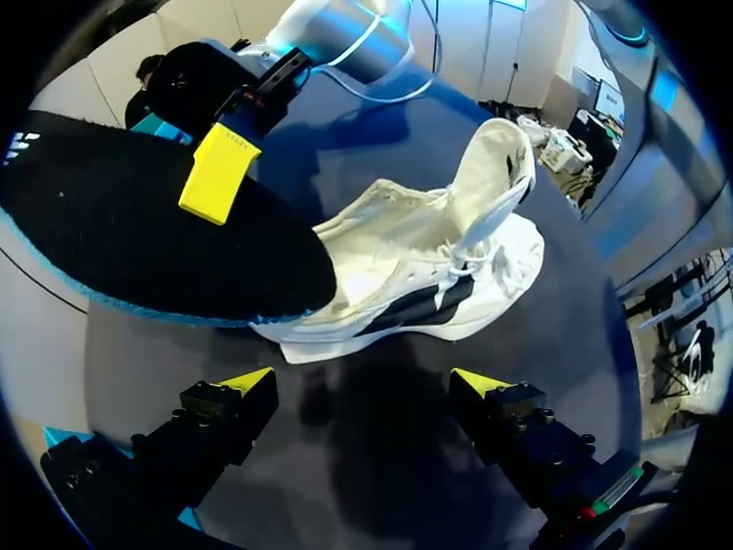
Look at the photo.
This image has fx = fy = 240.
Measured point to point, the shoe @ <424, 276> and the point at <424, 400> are 12.7 cm apart.
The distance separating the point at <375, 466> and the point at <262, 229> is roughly 21.0 cm.
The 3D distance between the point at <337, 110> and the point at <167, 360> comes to 53.1 cm.
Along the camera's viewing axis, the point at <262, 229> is 9.3 cm out.
